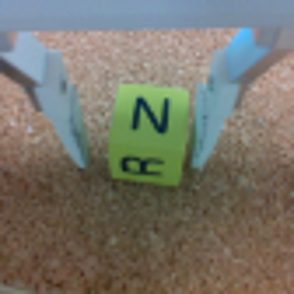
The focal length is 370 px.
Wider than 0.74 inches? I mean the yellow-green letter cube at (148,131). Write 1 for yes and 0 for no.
1

